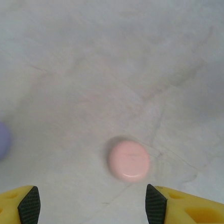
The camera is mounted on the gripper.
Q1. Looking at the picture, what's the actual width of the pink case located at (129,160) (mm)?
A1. 50

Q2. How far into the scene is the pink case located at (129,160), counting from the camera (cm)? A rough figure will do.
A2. 24

